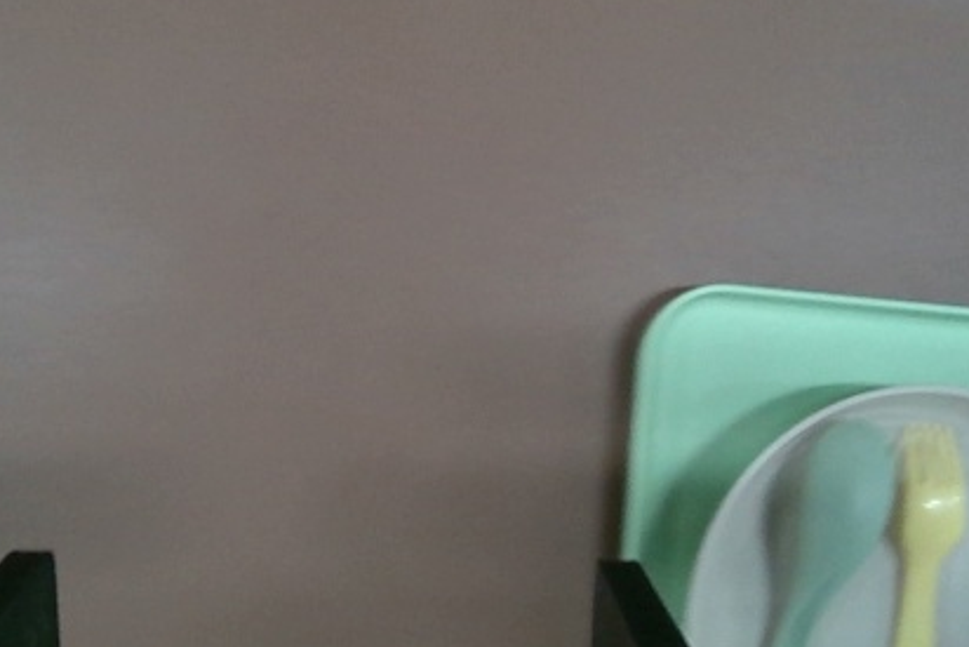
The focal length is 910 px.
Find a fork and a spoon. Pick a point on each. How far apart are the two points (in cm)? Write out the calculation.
Fork: pixel (932, 488), depth ~ 37.2 cm
Spoon: pixel (833, 499), depth ~ 37.2 cm
Offset across the image ~ 4.1 cm
Depth offset = 37.2 - 37.2 = 0.0 cm
Straight-line distance = sqrt(offset across the image**2 + depth offset**2) = sqrt(4.1**2 + 0.0**2) = 4.1 cm
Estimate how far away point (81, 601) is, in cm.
36.5
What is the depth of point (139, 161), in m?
0.376
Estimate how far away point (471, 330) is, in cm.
38.1
